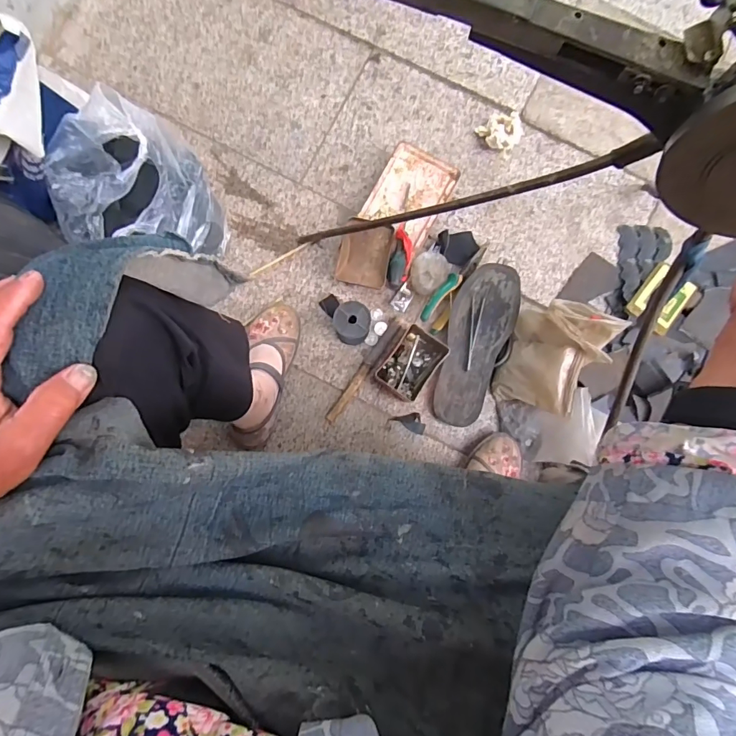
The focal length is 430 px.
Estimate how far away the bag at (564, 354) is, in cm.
68.7
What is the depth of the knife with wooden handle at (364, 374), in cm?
75.0
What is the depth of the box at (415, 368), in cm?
73.7
